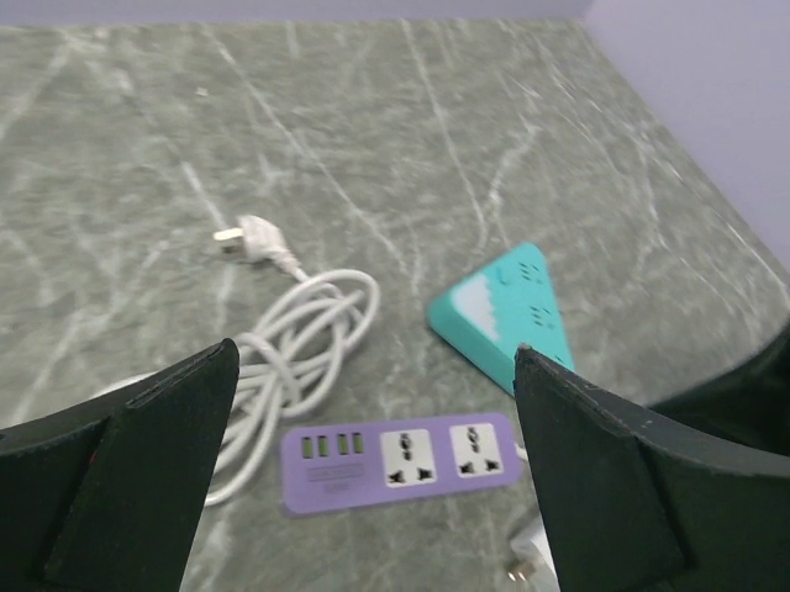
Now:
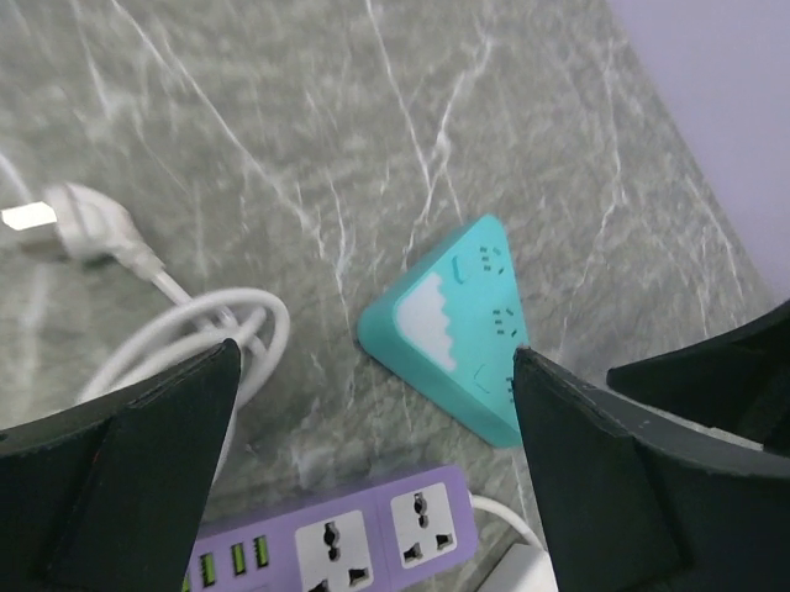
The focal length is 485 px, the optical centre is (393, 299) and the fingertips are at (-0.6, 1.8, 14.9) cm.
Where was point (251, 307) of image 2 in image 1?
[352, 286]
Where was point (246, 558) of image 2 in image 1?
[347, 444]
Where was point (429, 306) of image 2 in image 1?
[478, 295]
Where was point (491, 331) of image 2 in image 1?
[530, 320]
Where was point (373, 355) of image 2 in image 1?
[439, 333]
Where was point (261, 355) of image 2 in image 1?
[358, 320]
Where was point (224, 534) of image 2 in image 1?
[333, 426]
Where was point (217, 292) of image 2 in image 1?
[329, 272]
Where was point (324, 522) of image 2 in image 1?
[400, 432]
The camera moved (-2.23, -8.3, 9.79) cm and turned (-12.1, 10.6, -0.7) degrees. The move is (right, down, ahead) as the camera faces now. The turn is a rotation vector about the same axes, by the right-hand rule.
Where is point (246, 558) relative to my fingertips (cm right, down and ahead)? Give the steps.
Same point in image 1: (347, 444)
Lens distortion: small
Without the rotation = (347, 444) rotated by (12.1, -10.6, 0.7) degrees = (256, 339)
Parallax in y = 339 − 558 = -219 px
Pixels from centre = 339 − 299 = 40 px
Depth = (focal length × move down − pixels from centre × move ahead) ÷ parallax = (485 × (-8.3) − 40 × 9.79) ÷ (-219) = (-4025.5 − 391.6) ÷ (-219) = -4417.1 ÷ (-219) = 20.2 cm
Right of the camera = (x − centre x) × depth ÷ focal length = (246 − 393) × 20.2 ÷ 485 = -6.1 cm
Down from the camera = (y − centre y) × depth ÷ focal length = (558 − 299) × 20.2 ÷ 485 = 10.8 cm
From the fingertips = (right, down, depth) − fingertips = (-6.1, 10.8, 20.2) − (-0.6, 1.8, 14.9) = (-5.5, 9.0, 5.3) cm
Between the fingers? no
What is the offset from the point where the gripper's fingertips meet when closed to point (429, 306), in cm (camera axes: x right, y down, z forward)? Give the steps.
Same point in image 1: (478, 295)
Lens distortion: small
Without the rotation = (478, 295) rotated by (12.1, -10.6, 0.7) degrees = (389, 192)
Parallax in y = 192 − 306 = -114 px
Pixels from centre = 192 − 299 = -107 px
Depth = (focal length × move down − pixels from centre × move ahead) ÷ parallax = (485 × (-8.3) − (-107) × 9.79) ÷ (-114) = (-4025.5 − (-1047.53)) ÷ (-114) = -2977.97 ÷ (-114) = 26.1 cm
Right of the camera = (x − centre x) × depth ÷ focal length = (429 − 393) × 26.1 ÷ 485 = 1.9 cm
Down from the camera = (y − centre y) × depth ÷ focal length = (306 − 299) × 26.1 ÷ 485 = 0.4 cm
From the fingertips = (right, down, depth) − fingertips = (1.9, 0.4, 26.1) − (-0.6, 1.8, 14.9) = (2.5, -1.4, 11.2) cm
Between the fingers? no
